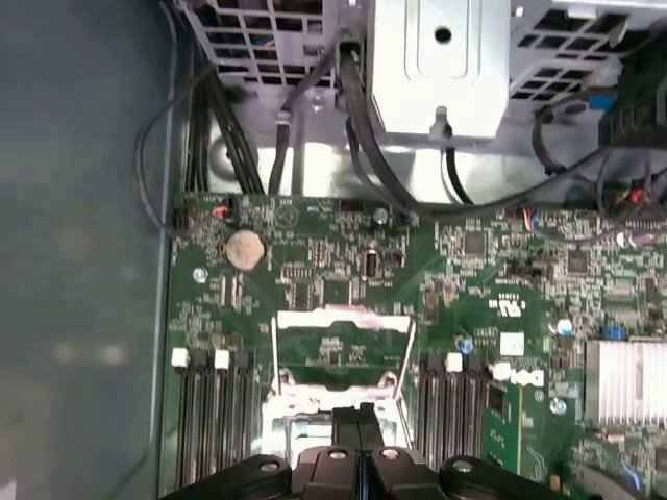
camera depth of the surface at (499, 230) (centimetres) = 23
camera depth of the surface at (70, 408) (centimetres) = 13
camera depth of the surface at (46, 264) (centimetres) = 12
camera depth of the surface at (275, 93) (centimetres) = 24
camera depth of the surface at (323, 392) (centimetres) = 21
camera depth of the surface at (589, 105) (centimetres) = 22
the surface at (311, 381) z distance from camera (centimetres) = 22
